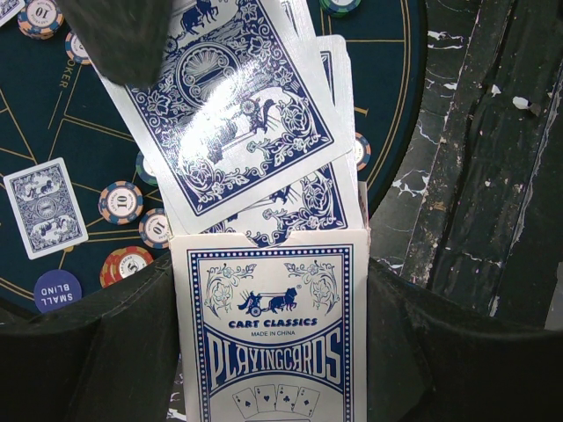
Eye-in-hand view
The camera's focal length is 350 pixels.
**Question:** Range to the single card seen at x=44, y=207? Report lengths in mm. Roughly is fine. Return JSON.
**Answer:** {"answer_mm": 341}

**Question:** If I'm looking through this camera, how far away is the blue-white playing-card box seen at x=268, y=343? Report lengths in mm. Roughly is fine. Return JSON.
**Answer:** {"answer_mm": 114}

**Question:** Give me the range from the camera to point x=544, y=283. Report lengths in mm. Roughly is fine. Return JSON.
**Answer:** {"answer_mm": 346}

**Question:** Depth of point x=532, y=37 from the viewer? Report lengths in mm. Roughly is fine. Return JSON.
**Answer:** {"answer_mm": 356}

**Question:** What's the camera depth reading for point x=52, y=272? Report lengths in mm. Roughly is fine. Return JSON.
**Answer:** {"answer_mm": 338}

